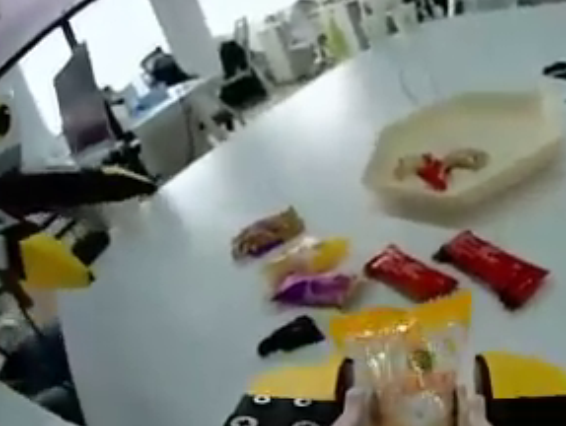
(1) Tell me which of the spot at pixel (290, 123) and the pale snack at (409, 407) is more distant from the lens.
Solution: the spot at pixel (290, 123)
(2) Tell me which of the spot at pixel (296, 296) and the spot at pixel (352, 425) is more distant from the lens.
Solution: the spot at pixel (296, 296)
(3) Tell me which of the spot at pixel (133, 44) and the cream hexagonal tray at (523, 131) is more distant from the lens.
Solution: the spot at pixel (133, 44)
(4) Tell me which of the spot at pixel (521, 271) and the spot at pixel (300, 66) is more distant from the lens.
Solution: the spot at pixel (300, 66)
